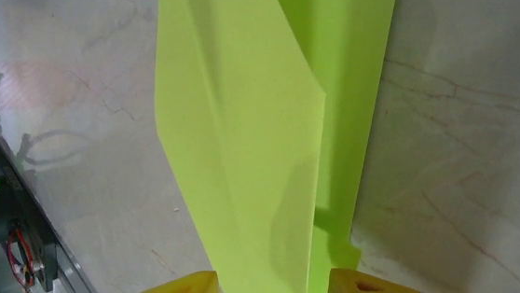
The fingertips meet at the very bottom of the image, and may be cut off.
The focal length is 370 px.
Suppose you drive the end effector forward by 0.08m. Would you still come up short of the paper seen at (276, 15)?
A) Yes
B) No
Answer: B) No
